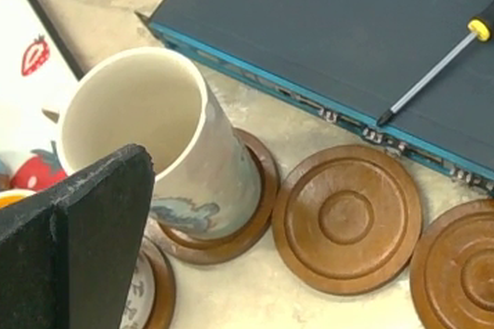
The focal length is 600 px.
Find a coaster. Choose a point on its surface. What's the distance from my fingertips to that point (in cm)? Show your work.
Where the fingertips would meet: at (324, 154), depth ≈ 15.0 cm
Coaster: at (346, 227), depth ≈ 43.2 cm
Forward = object depth - fingertip depth = 43.2 - 15.0 = 28.2 cm
Right of the fingertips ≈ 1.3 cm
Down from the fingertips ≈ 8.1 cm
Total distance = √(forward² + right² + down²) = √(28.2² + 1.3² + 8.1²) = 29.4 cm
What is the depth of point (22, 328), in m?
0.087
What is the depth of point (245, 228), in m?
0.443
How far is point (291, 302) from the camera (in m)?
0.421
